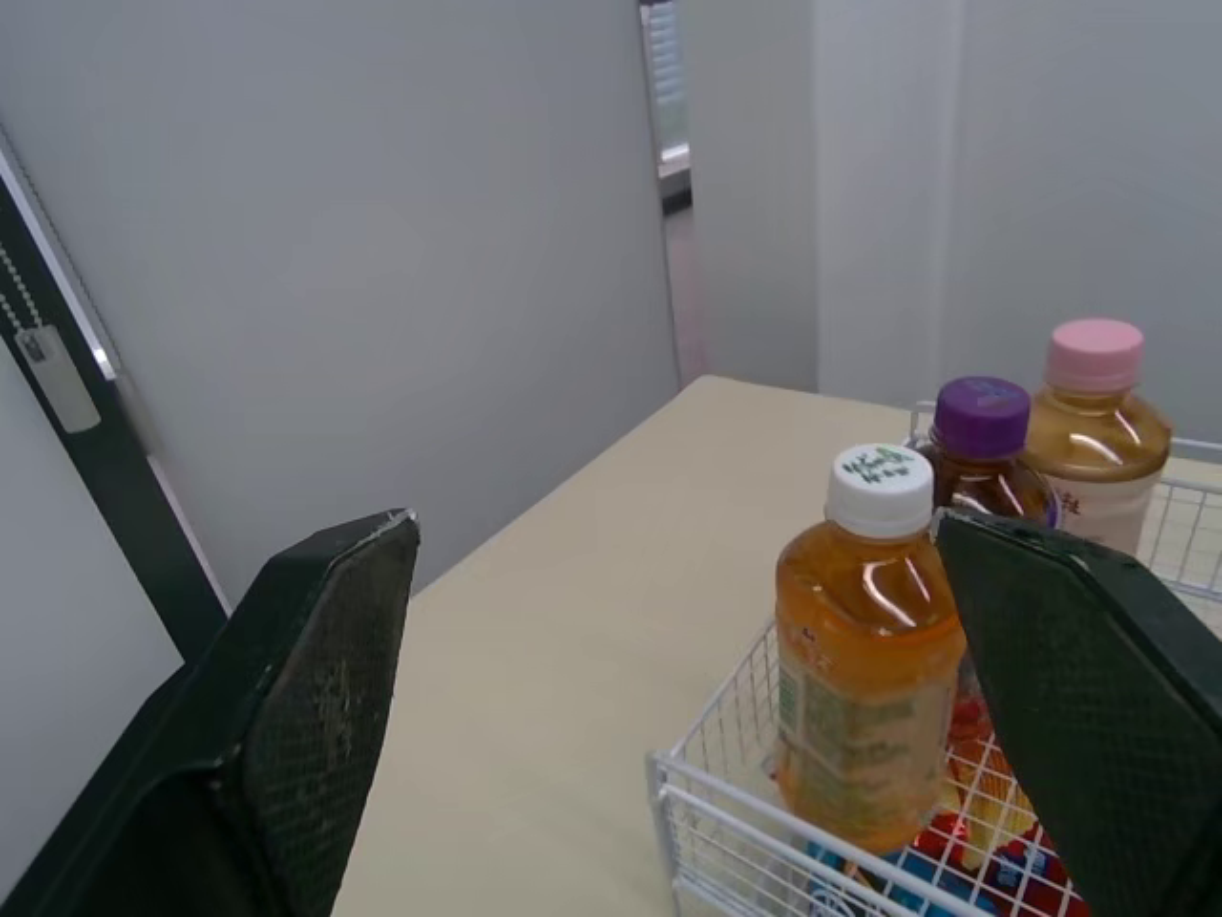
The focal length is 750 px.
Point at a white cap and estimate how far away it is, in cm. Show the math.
Location: (881, 488)
Edge pixels: (829, 490), (932, 490)
Size in the image = 932 - 829 = 103 px
Physical size ≈ 3.1 cm
Depth = focal length * physical size / size in the image = 750 * 3.1 / 103 = 22.6 cm
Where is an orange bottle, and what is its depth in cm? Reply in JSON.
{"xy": [871, 640], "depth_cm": 23.1}
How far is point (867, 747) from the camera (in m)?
0.251
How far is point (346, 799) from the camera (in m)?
0.073
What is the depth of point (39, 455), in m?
0.534
